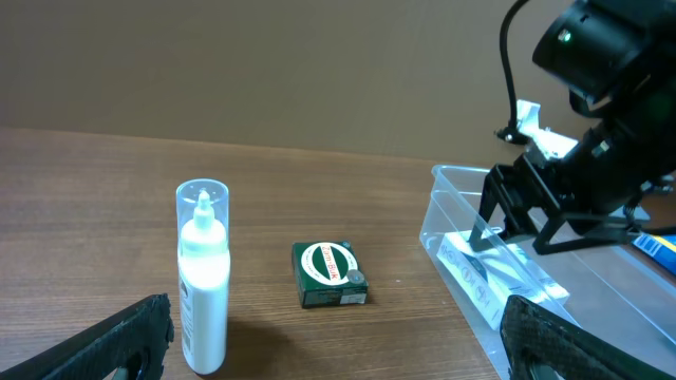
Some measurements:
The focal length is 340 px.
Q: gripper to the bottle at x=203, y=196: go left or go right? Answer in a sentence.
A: To grasp the bottle at x=203, y=196, the jaws have to slide left.
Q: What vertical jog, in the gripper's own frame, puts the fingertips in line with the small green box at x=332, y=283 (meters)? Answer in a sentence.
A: For the arm to point straight at the small green box at x=332, y=283, its up/down shift in the end effector's frame is 0.142 m down.
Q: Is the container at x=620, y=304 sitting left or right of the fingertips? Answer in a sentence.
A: Measured against the claw, the container at x=620, y=304 lies right.
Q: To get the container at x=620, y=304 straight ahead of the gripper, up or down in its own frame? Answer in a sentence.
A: In gripper coordinates, the vertical direction toward the container at x=620, y=304 is down.
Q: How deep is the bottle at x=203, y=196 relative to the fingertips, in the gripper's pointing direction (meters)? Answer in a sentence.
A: In the gripper's forward direction, the gap from the tips to the bottle at x=203, y=196 measures 0.107 m.
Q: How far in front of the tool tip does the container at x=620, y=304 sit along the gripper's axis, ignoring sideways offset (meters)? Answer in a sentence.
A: The gripper's remaining advance to be level with the container at x=620, y=304 is 0.164 m.
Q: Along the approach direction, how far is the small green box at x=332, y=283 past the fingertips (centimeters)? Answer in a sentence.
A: Along the tool axis, the small green box at x=332, y=283 sits beyond the tool tip by 17.4 cm.
